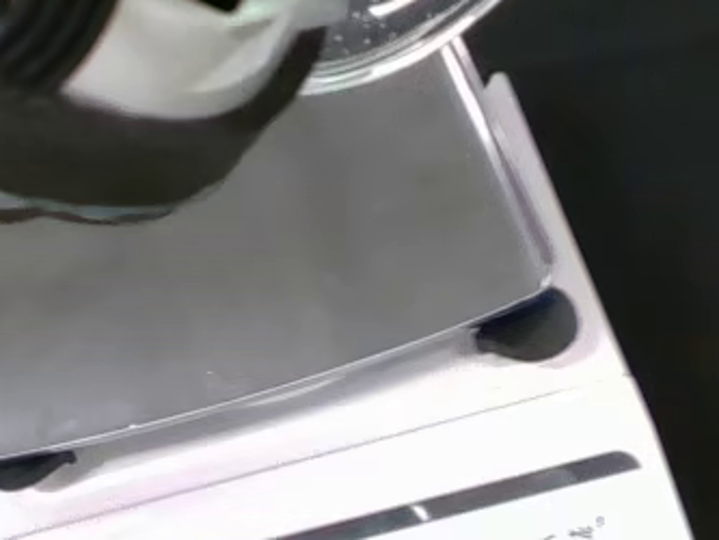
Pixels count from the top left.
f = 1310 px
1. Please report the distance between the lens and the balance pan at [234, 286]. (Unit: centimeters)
40.2 centimeters
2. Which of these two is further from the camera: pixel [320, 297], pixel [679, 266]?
pixel [679, 266]
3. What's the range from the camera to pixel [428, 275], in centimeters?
38.2 centimeters
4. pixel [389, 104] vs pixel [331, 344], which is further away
pixel [389, 104]
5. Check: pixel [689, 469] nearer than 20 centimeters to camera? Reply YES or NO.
NO
